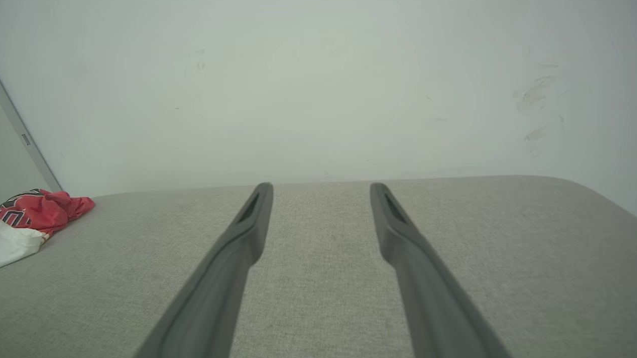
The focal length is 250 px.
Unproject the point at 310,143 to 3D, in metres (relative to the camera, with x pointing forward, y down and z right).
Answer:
(0.636, -0.091, -0.021)

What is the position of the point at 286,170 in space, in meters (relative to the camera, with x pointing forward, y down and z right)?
(0.680, -0.024, -0.090)

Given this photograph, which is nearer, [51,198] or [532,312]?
[532,312]

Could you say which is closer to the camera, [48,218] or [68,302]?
[68,302]

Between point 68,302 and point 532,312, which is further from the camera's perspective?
point 68,302

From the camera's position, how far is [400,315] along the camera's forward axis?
0.22 m

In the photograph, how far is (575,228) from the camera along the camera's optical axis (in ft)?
0.94

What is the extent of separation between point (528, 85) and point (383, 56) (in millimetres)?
311

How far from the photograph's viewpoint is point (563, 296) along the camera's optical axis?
0.21 metres

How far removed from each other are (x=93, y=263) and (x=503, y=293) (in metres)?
0.50

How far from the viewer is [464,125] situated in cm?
55.6

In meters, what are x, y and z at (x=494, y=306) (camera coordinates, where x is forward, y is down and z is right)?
(0.216, 0.115, 0.158)

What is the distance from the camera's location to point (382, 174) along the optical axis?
64.0cm

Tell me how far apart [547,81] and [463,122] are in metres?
0.18

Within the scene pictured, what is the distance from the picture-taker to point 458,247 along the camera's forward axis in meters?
0.28

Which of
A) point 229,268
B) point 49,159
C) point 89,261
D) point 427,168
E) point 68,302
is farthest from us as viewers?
point 49,159

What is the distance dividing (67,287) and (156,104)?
51.4cm

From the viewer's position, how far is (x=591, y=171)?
548 millimetres

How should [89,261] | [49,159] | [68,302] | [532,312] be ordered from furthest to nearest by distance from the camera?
[49,159]
[89,261]
[68,302]
[532,312]

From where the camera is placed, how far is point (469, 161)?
1.934 ft

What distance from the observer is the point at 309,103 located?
23.25 inches

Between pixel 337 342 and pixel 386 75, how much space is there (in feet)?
1.68

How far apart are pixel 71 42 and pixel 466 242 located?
1005mm
